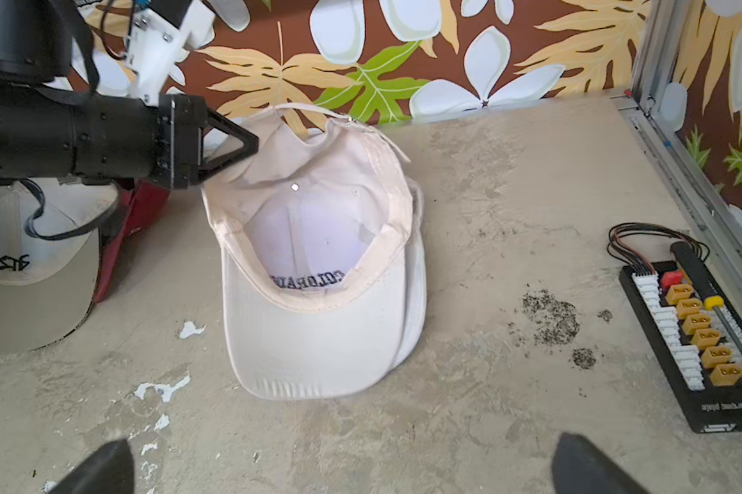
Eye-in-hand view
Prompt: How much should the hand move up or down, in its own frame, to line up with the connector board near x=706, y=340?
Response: Move 15 centimetres down.

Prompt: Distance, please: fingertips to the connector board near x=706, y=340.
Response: 38 centimetres from the fingertips.

